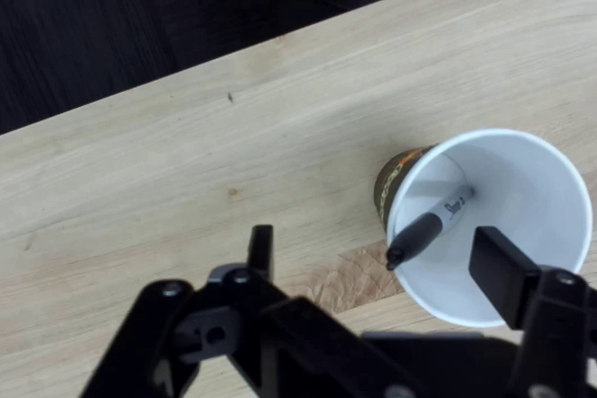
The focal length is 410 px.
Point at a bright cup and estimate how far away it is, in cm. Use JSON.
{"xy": [522, 195], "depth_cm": 20.6}
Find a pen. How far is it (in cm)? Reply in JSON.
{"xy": [425, 229], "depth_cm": 18.3}
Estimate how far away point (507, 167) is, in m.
0.209
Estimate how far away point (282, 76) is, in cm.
27.0
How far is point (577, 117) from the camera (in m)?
0.276
